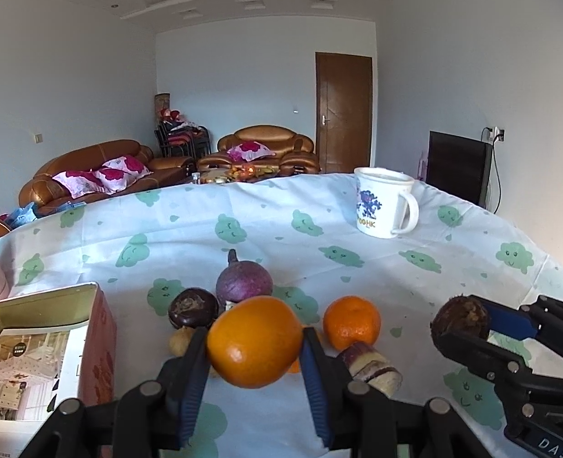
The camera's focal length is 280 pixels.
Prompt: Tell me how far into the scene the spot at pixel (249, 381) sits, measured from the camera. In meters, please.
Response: 0.090

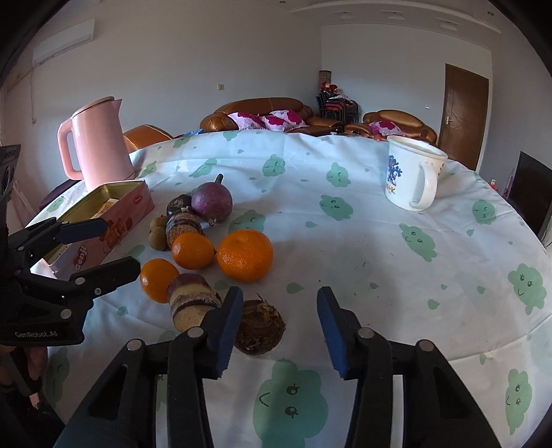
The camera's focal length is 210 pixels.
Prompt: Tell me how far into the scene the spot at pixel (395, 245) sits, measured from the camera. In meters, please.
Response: 0.211

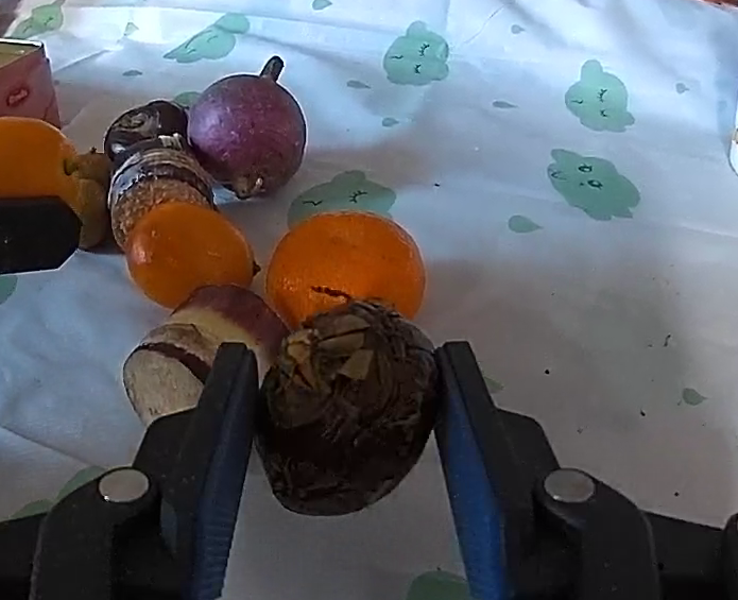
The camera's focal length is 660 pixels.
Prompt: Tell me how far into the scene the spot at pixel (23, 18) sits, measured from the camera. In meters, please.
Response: 0.464

